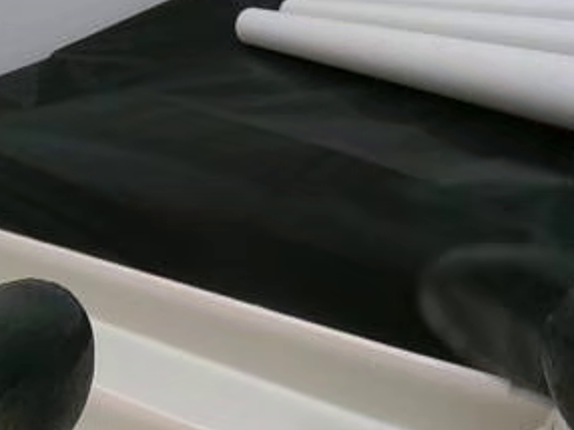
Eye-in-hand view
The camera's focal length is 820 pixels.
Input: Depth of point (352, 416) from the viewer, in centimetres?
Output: About 25.3 cm from the camera.
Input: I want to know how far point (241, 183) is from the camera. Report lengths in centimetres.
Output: I'd say 40.1 cm.
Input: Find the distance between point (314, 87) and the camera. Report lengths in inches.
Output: Close to 19.8 in.
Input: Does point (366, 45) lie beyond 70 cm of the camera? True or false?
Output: False
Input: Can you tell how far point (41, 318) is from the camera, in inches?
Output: Approximately 3.4 in.
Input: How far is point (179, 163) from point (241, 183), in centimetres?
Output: It comes to 4.4 cm.
